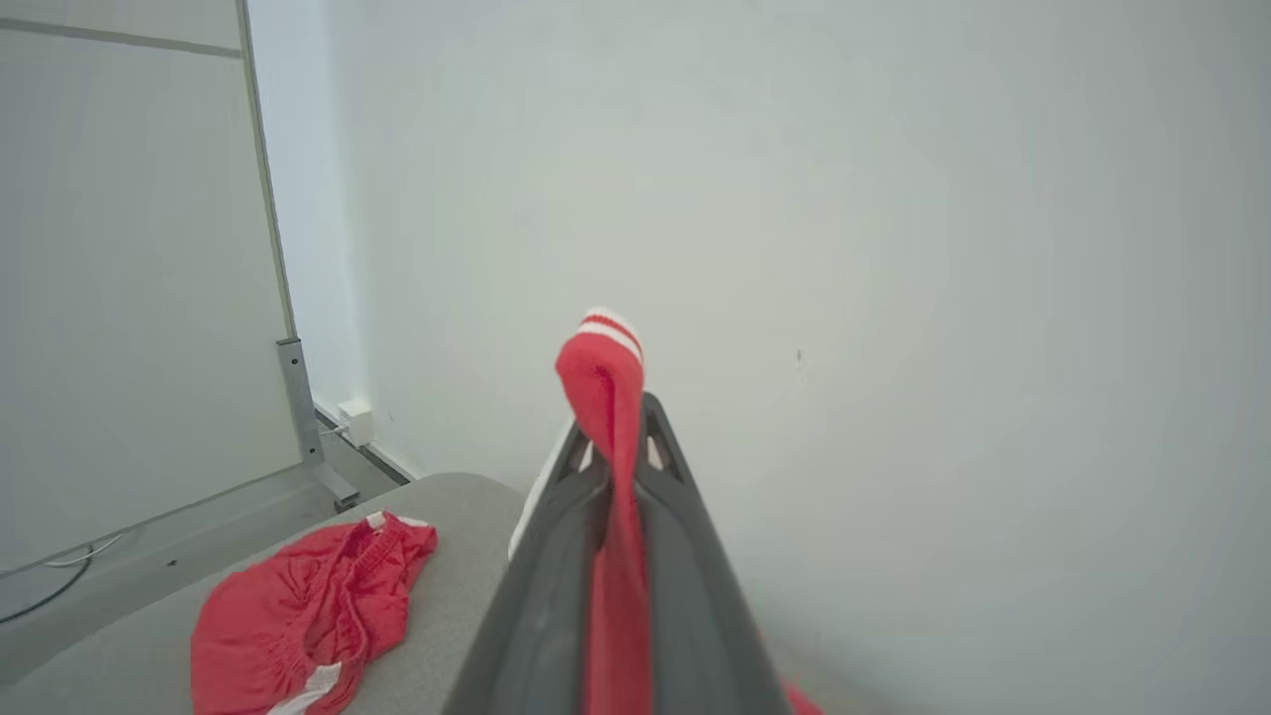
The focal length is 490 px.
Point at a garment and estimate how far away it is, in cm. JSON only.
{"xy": [302, 617], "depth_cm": 39.6}
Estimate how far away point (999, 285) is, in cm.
38.6
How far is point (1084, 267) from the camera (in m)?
0.351
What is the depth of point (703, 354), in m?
0.569
